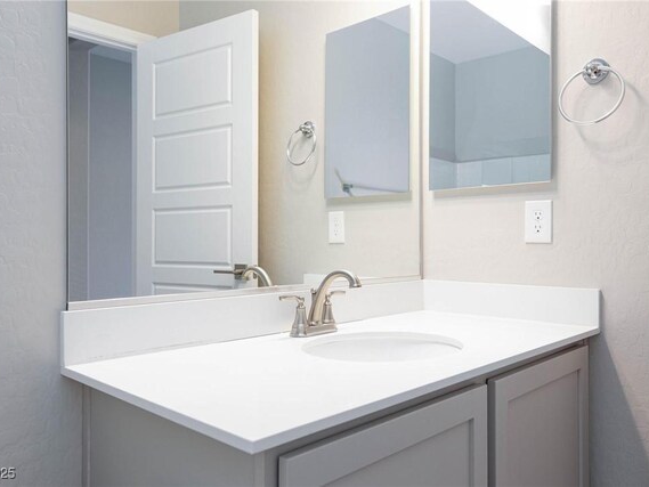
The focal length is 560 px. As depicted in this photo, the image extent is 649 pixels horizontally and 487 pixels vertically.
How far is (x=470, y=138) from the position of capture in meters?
1.74

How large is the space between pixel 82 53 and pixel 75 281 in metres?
0.43

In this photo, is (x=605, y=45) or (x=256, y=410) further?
(x=605, y=45)

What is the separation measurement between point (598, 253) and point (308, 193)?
782mm

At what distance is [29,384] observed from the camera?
98 cm

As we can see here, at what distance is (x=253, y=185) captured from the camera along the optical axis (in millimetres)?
1322

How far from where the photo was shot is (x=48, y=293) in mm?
1002

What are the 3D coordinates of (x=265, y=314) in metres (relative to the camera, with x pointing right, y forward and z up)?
(-0.14, 1.34, -0.17)

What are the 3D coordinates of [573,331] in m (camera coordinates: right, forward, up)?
(0.63, 1.43, -0.22)

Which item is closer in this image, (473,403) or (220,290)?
(473,403)

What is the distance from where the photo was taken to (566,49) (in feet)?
5.04

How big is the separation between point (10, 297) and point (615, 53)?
4.91 ft

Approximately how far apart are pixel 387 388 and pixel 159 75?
0.75m

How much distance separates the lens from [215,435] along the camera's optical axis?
2.34 ft

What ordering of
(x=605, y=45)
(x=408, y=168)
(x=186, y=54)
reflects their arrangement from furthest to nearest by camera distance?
(x=408, y=168)
(x=605, y=45)
(x=186, y=54)

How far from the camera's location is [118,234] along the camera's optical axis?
1.08 metres

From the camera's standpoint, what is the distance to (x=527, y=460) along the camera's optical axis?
4.08 ft

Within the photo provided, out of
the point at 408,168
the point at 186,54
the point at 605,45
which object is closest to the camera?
the point at 186,54

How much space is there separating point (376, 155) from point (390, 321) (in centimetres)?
53

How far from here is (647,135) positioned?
139 cm

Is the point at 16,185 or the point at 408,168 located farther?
the point at 408,168

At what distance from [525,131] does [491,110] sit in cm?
14

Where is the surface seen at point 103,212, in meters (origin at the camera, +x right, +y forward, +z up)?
(-0.43, 1.07, 0.06)
